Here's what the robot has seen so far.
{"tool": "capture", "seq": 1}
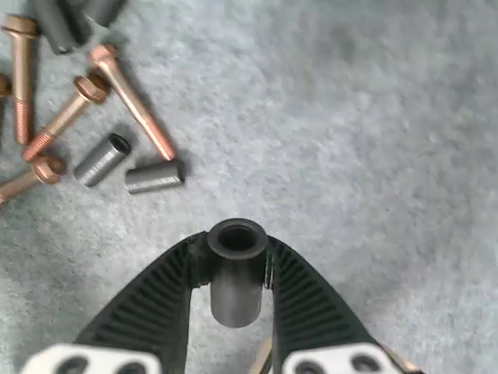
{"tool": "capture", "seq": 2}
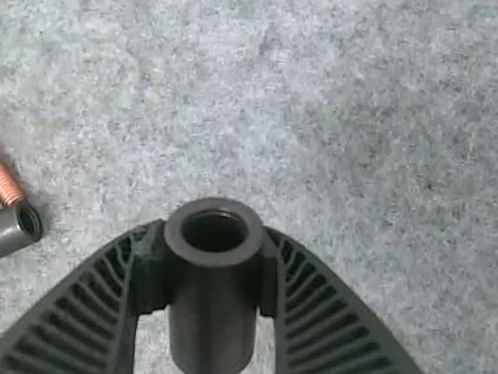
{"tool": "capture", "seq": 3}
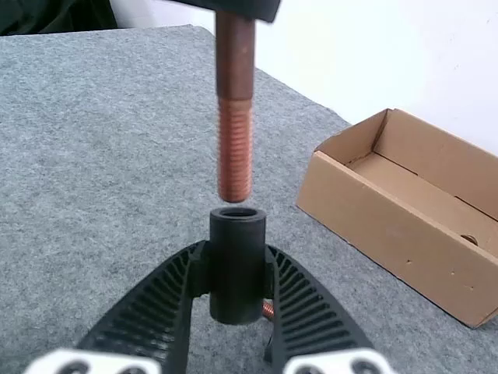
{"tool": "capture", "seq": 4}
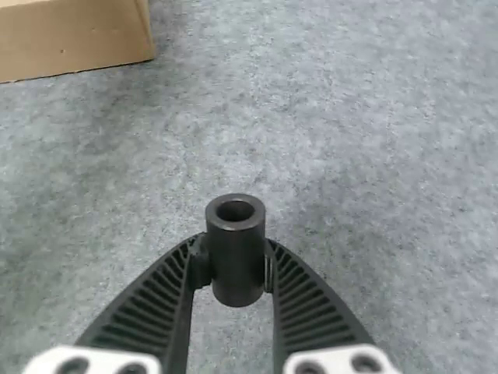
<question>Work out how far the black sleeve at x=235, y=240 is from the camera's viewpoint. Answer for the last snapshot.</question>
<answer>11.1 cm from the camera.</answer>
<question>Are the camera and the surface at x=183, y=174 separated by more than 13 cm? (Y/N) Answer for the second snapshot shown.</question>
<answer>Y.</answer>
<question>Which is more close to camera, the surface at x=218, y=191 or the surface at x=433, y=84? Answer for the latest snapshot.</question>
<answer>The surface at x=218, y=191 is closer.</answer>
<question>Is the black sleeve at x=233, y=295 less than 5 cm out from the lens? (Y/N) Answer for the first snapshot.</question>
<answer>N.</answer>
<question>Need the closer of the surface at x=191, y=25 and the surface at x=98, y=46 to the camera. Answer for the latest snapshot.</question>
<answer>The surface at x=98, y=46 is nearer.</answer>
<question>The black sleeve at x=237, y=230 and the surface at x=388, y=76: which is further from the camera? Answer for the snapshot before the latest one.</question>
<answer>I think the surface at x=388, y=76.</answer>
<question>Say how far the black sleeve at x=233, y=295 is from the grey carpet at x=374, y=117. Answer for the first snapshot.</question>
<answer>Somewhere around 14.3 cm.</answer>
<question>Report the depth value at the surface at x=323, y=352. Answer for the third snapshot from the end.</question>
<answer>I'd say 9.5 cm.</answer>
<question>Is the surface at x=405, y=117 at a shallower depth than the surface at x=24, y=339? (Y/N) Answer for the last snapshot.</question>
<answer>N.</answer>
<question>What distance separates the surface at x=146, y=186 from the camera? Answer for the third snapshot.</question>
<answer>33.8 cm.</answer>
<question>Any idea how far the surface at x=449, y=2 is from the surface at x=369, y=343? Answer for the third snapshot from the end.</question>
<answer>16.7 cm or so.</answer>
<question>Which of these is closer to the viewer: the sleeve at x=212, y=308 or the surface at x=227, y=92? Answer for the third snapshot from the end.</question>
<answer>The sleeve at x=212, y=308 is in front.</answer>
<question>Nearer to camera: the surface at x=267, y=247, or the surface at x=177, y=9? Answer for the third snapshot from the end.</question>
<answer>The surface at x=267, y=247, it seems.</answer>
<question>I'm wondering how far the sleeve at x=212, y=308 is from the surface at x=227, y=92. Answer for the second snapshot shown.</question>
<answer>12.8 cm or so.</answer>
